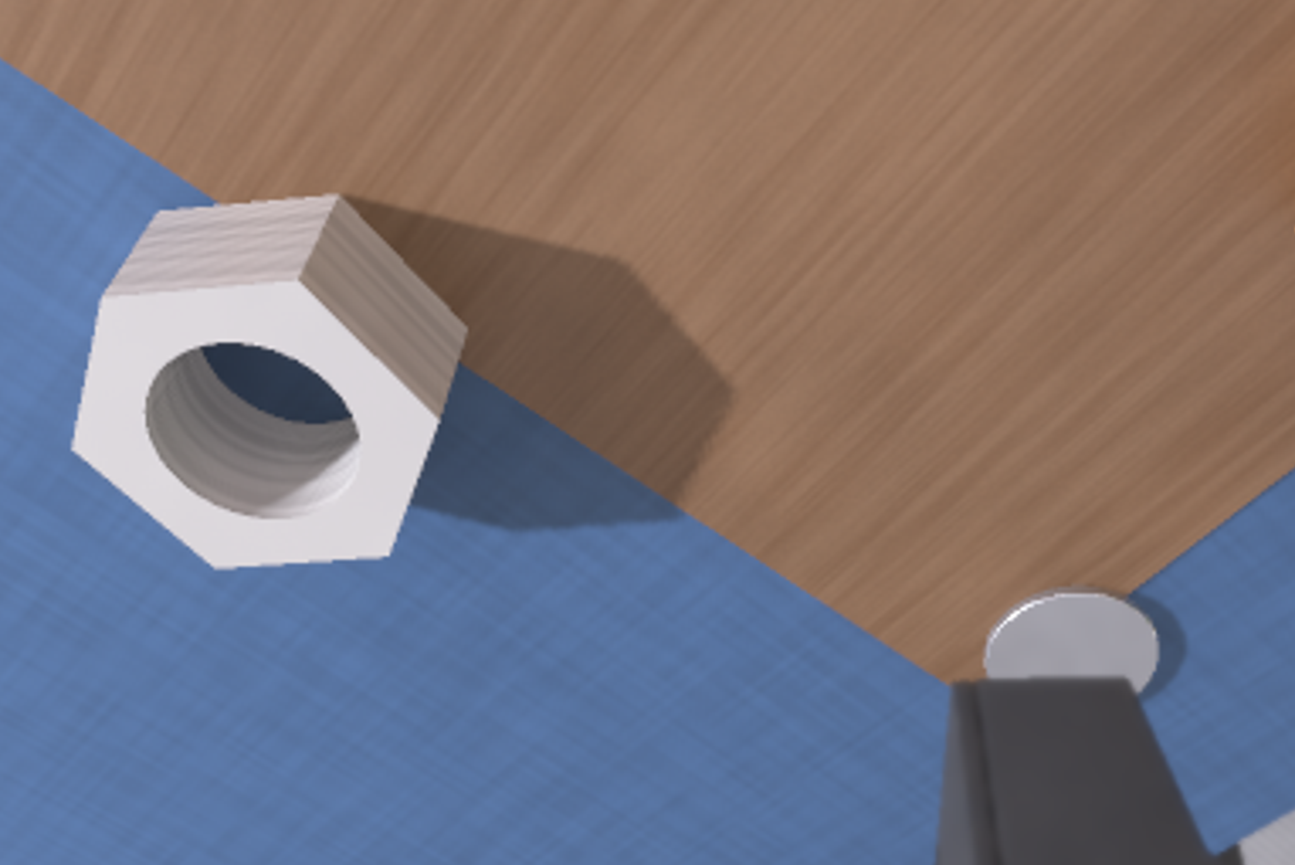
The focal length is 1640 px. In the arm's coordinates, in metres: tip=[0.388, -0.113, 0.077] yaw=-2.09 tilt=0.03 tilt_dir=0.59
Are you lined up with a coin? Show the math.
Coin: at (1072, 639)
Where the gripper would land: (587, 88)
Gap right in the picture ≈ 0.063 m
Gap up in the picture ≈ -0.079 m
Picture right, in the arm's axes = (cos(yaw), sin(yaw)) = (cos(-2.09), sin(-2.09)) = (-0.496, -0.868)
Picture up, in the arm's axes = (-sin(yaw), cos(yaw)) = (0.868, -0.496)
Move = gap right * picture right + gap up * picture up = 0.063 * (-0.496, -0.868) + (-0.079) * (0.868, -0.496) = (-0.100, -0.015) m
Goal = tip + move = (0.388, -0.113) + (-0.100, -0.015) = (0.288, -0.128) m
Distance to move = sqrt((-0.100)^2 + (-0.015)^2) = 0.101 m
Lined up (within 0.02 m)? 0.101 >= 0.02, so no
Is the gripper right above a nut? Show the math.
Nut: at (245, 452)
Where the gripper would land: (587, 88)
Gap right in the picture ≈ -0.046 m
Gap up in the picture ≈ -0.043 m
Picture right, in the arm's axes = (cos(yaw), sin(yaw)) = (cos(-2.09), sin(-2.09)) = (-0.496, -0.868)
Picture up, in the arm's axes = (-sin(yaw), cos(yaw)) = (0.868, -0.496)
Move = gap right * picture right + gap up * picture up = -0.046 * (-0.496, -0.868) + (-0.043) * (0.868, -0.496) = (-0.015, 0.061) m
Goal = tip + move = (0.388, -0.113) + (-0.015, 0.061) = (0.373, -0.052) m
Distance to move = sqrt((-0.015)^2 + 0.061^2) = 0.063 m
Lined up (within 0.02 m)? 0.063 >= 0.02, so no
